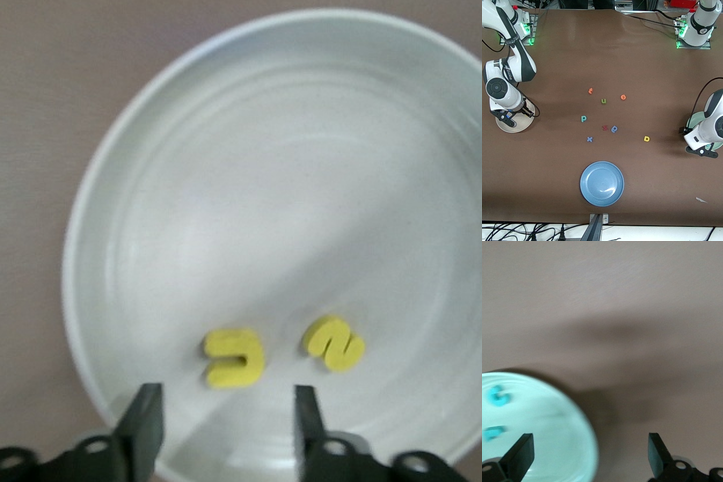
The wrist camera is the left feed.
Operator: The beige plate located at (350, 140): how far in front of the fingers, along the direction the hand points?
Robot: 2.8 cm.
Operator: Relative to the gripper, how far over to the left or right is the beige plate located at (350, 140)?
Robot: 4.7 cm to the right.
